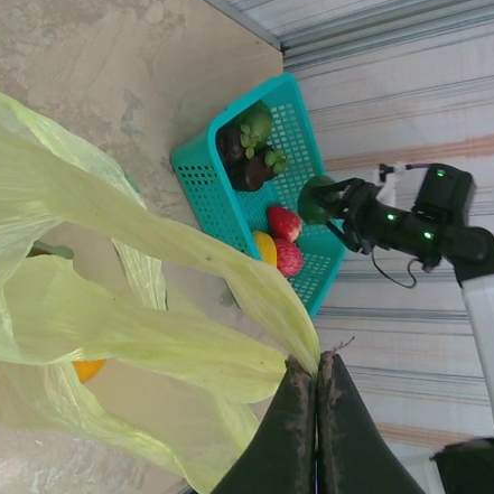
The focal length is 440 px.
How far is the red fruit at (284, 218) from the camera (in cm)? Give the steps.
True span ≈ 5.4 cm
Edges: (284, 207), (284, 238)
Span in pixels = 238 - 207 = 31 px
Distance = focal length · true span / span in pixels = 440 · 5.4 / 31 = 76.6 cm
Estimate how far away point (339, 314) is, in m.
0.883
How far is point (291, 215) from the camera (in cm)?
77.9
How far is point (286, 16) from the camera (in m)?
0.818
